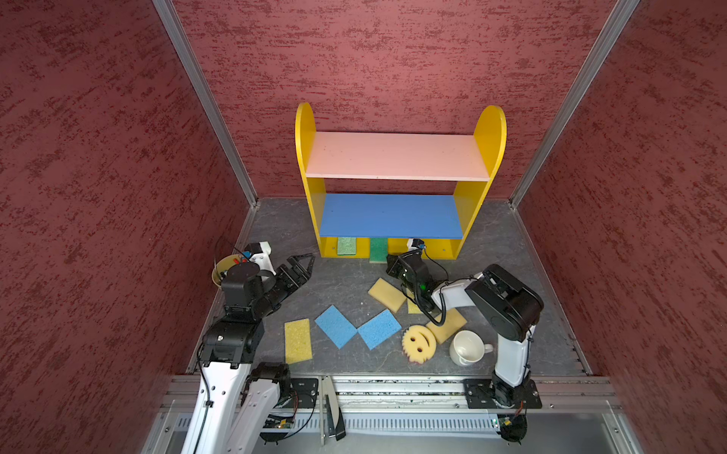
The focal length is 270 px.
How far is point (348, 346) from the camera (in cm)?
83.4
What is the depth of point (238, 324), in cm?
48.2
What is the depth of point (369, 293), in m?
0.934
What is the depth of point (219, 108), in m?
0.952
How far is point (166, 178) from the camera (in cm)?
74.9
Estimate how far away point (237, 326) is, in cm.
47.8
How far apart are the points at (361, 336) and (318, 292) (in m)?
0.216
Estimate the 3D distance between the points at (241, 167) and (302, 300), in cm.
61.2
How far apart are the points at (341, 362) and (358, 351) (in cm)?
5.7
